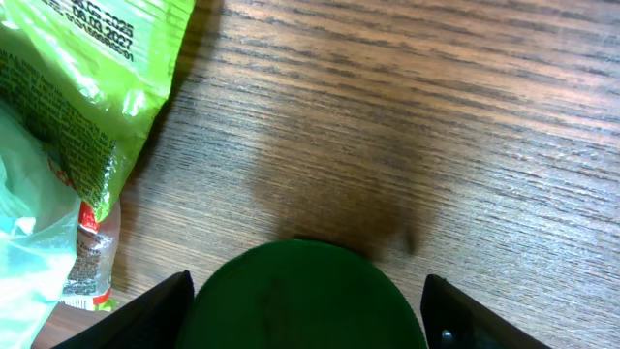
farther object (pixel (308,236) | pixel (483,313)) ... pixel (308,236)
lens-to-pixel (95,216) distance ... 4.1 in
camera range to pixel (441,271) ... 4.1 in
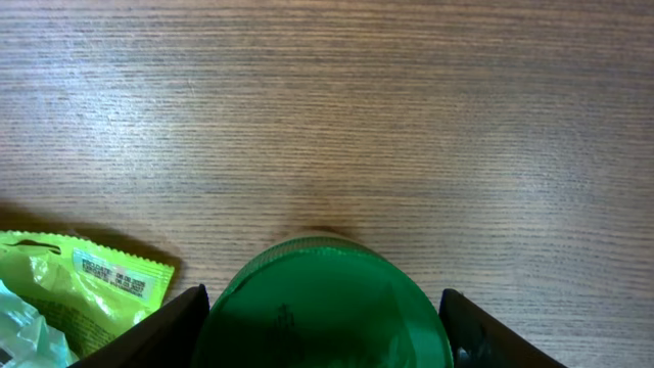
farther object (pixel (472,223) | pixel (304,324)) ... pixel (472,223)
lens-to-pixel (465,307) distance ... 3.1 in
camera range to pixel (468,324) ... 3.0 in
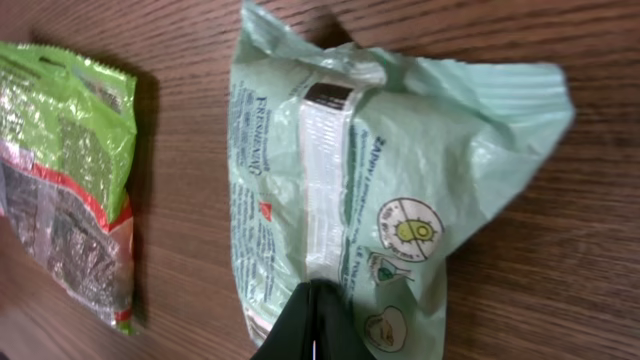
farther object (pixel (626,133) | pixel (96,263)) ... pixel (96,263)
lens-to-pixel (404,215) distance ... 2.8 in
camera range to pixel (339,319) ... 2.7 in
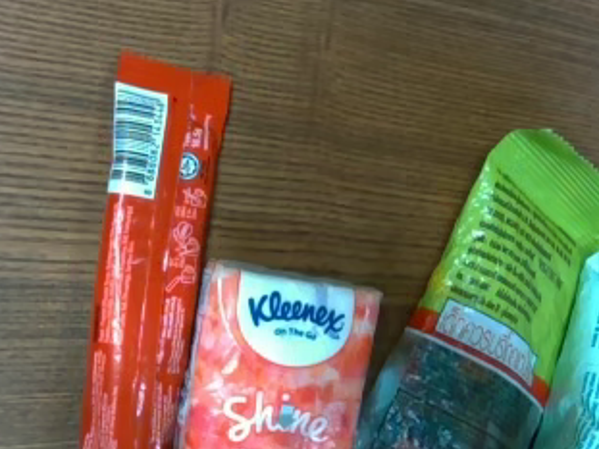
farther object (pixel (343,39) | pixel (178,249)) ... pixel (343,39)
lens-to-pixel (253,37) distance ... 8.0 in
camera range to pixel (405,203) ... 8.9 in
